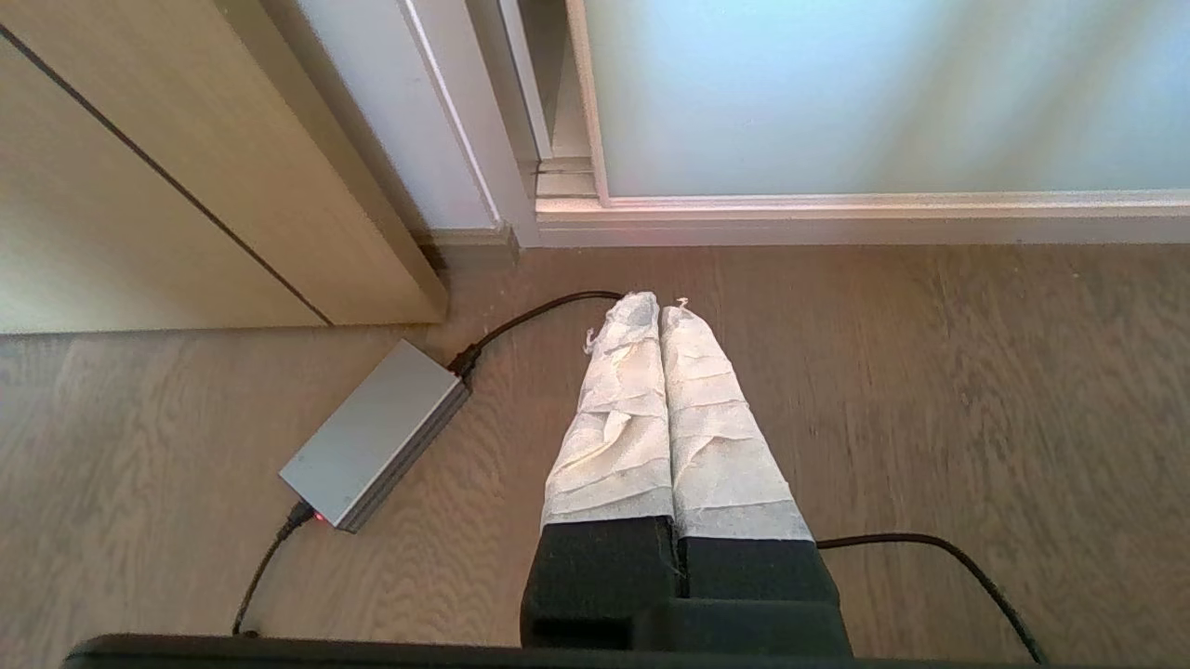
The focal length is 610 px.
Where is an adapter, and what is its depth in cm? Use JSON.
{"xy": [353, 461], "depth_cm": 67.7}
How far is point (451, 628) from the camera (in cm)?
64.9
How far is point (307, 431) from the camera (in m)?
0.77
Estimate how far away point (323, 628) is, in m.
0.66
